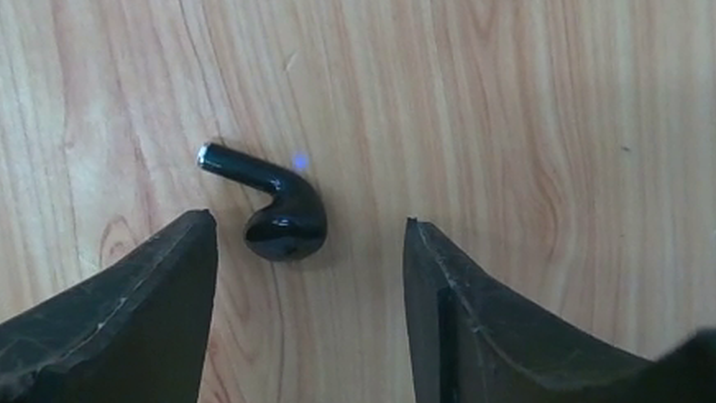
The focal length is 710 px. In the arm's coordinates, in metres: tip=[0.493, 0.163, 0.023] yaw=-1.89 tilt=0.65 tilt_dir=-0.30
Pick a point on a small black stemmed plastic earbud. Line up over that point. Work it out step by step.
Small black stemmed plastic earbud: at (286, 229)
Where the gripper would land: (306, 235)
Offset right in the picture ≈ -0.004 m
Offset up in the picture ≈ 0.002 m
Picture right, in the arm's axes = (cos(yaw), sin(yaw)) = (cos(-1.89), sin(-1.89)) = (-0.314, -0.949)
Picture up, in the arm's axes = (-sin(yaw), cos(yaw)) = (0.949, -0.314)
Move = offset right × picture right + offset up × picture up = -0.004 × (-0.314, -0.949) + 0.002 × (0.949, -0.314) = (0.003, 0.003) m
Goal = tip + move = (0.493, 0.163) + (0.003, 0.003) = (0.496, 0.166) m
Length of the move = √(0.003² + 0.003²) = 0.004 m
Already lined up (within 0.02 m)? 0.004 < 0.02, so yes
